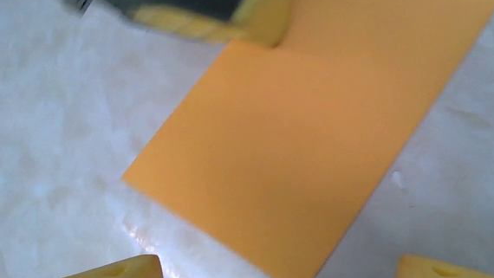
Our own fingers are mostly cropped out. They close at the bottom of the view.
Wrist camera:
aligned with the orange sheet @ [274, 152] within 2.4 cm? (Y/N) Y
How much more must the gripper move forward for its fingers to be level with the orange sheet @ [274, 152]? 9.1 cm
